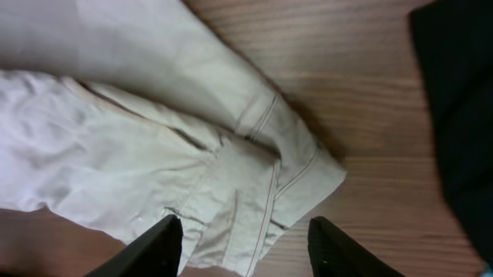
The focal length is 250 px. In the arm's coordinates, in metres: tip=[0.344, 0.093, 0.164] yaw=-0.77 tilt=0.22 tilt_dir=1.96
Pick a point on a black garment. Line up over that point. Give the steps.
Black garment: pixel (452, 23)
Spot straight below the gripper: (278, 118)
Error right in the picture ≈ 0.132 m
Error up in the picture ≈ 0.084 m
Picture right, in the arm's axes = (cos(yaw), sin(yaw)) = (cos(-0.77), sin(-0.77)) = (0.718, -0.696)
Picture up, in the arm's axes = (-sin(yaw), cos(yaw)) = (0.696, 0.718)
Move = error right × picture right + error up × picture up = 0.132 × (0.718, -0.696) + 0.084 × (0.696, 0.718) = (0.153, -0.032) m
Target = tip + move = (0.344, 0.093) + (0.153, -0.032) = (0.497, 0.061) m
Distance to move = √(0.153² + (-0.032)²) = 0.156 m
Lined up before moving (within 0.02 m)? 0.156 ≥ 0.02, so no
